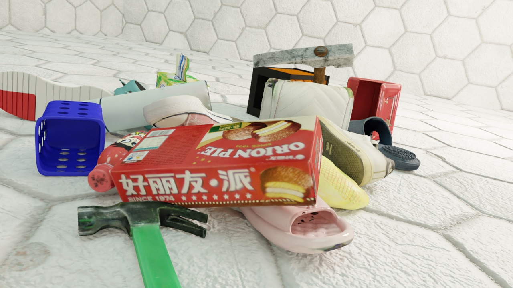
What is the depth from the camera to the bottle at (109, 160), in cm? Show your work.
Opposite edges: (136, 131), (99, 192)
True span parallel to the image plane ≈ 9.8 cm
Apparent span = √((136 − 99)² + (192 − 131)²) = 71 px
Focal length ≈ 370 px
Depth = focal length × true span ÷ apparent span = 370 × 9.8 ÷ 71 = 51.1 cm
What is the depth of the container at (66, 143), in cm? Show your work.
Opposite edges: (69, 100), (69, 175)
True span parallel to the image plane ≈ 11.2 cm
Apparent span = 175 − 100 = 75 px
Depth = focal length × true span ÷ apparent span = 370 × 11.2 ÷ 75 = 55.3 cm
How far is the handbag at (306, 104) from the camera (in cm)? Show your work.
Opposite edges: (262, 96), (352, 108)
True span parallel to the image plane ≈ 21.2 cm
Apparent span = √((352 − 262)² + (108 − 96)²) = 91 px
Depth = focal length × true span ÷ apparent span = 370 × 21.2 ÷ 91 = 86.2 cm
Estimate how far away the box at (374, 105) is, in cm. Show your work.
Opposite edges: (346, 86), (399, 96)
True span parallel to the image plane ≈ 15.0 cm
Apparent span = √((399 − 346)² + (96 − 86)²) = 54 px
Depth = focal length × true span ÷ apparent span = 370 × 15.0 ÷ 54 = 102.8 cm
